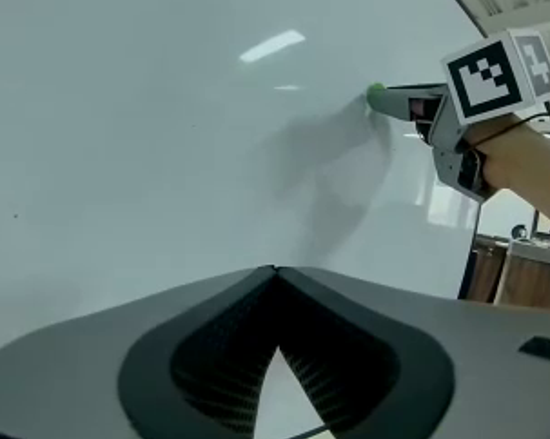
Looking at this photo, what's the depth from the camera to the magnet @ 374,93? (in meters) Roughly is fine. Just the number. 0.31
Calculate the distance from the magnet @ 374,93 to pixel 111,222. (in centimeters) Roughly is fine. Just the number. 32
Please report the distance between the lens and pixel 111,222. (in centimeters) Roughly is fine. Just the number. 21
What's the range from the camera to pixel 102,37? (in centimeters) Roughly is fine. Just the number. 16
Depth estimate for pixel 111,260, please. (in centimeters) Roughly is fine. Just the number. 22
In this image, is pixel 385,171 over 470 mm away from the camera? nope
